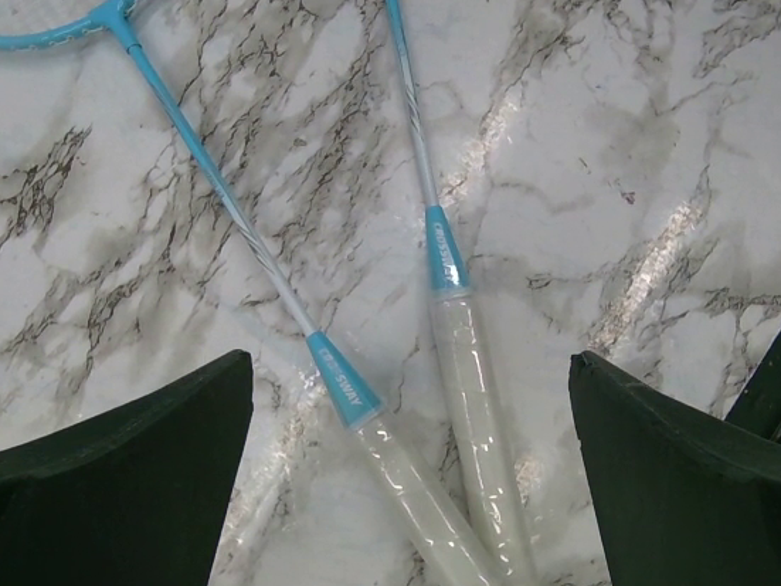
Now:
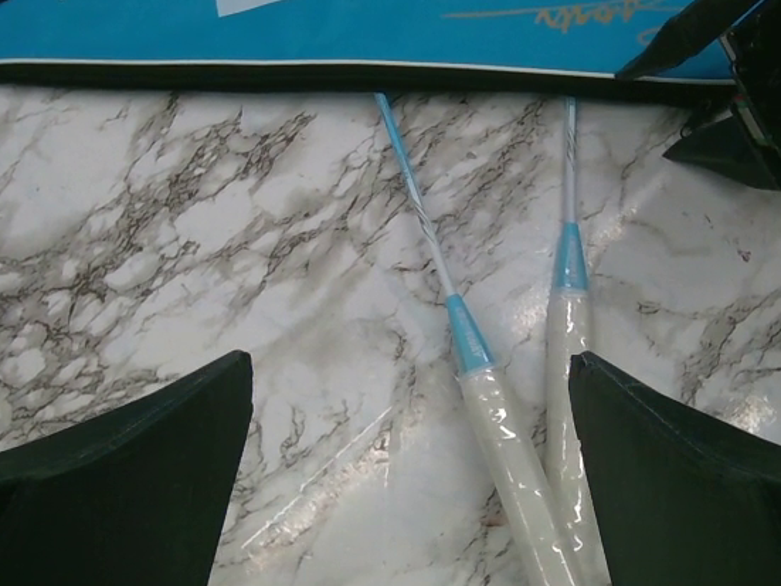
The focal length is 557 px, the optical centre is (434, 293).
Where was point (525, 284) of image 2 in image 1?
[399, 286]
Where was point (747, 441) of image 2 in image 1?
on the gripper
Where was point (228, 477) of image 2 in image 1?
on the gripper
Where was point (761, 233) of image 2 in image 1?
[642, 167]
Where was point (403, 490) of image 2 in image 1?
[322, 550]
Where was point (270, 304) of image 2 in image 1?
[106, 384]
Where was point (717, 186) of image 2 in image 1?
[587, 121]
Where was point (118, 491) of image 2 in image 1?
on the gripper
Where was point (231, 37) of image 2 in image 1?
out of view
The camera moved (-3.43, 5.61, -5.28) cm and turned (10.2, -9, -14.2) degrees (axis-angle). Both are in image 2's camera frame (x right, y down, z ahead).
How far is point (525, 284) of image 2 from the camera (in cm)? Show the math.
Same point in image 1: (399, 286)
Lens distortion: small
Corrected for the turn = (399, 286) rotated by (-10.2, 9, 14.2) degrees = (477, 388)
Disparity in y = 388 - 284 = 104 px
Pixels from centre = 388 - 293 = 95 px
Depth = (focal length · move down - pixels from centre · move ahead) / disparity = (557 · 5.61 - 95 · (-5.28)) / 104 = (3124.77 - (-501.6)) / 104 = 3626.37 / 104 = 34.9 cm
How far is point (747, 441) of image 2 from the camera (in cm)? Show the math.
Same point in image 1: it moves with the camera, so can't triangulate
Depth by eye ≈ 8.7 cm
